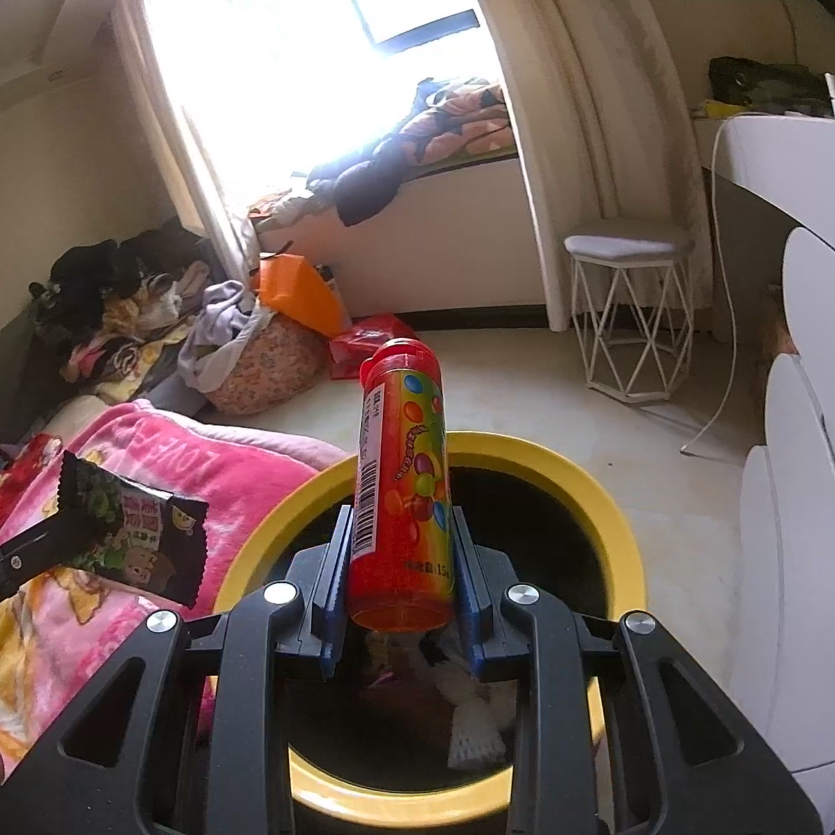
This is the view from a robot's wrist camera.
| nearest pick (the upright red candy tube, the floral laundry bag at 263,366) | the upright red candy tube |
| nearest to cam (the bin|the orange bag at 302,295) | the bin |
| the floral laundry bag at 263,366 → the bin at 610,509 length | 58.4 in |
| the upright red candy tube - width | 1.0 in |
